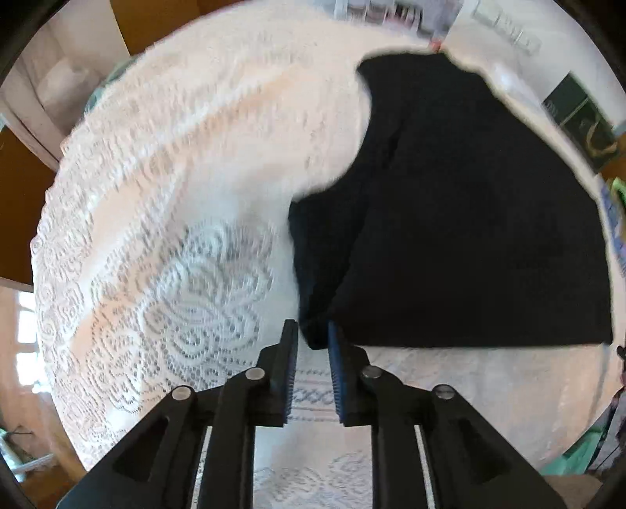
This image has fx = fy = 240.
**Question:** Depth check: which is nearer the camera, pixel column 382, row 215 or pixel column 272, row 158?
**Answer:** Pixel column 382, row 215.

**Question:** From where this photo was taken, how far away is the black garment near column 469, row 219?
**Answer:** Around 14.4 cm.

**Question:** How far apart, point to point, are pixel column 250, row 259 and the black garment near column 469, row 219?
**Answer:** Around 15.6 cm.

**Question:** Is pixel column 373, row 267 less than 26 cm out from the lens? Return a boolean.
**Answer:** True

**Question:** Tell me the distance from the viewpoint to pixel column 255, row 250.
**Answer:** Around 15.3 cm.

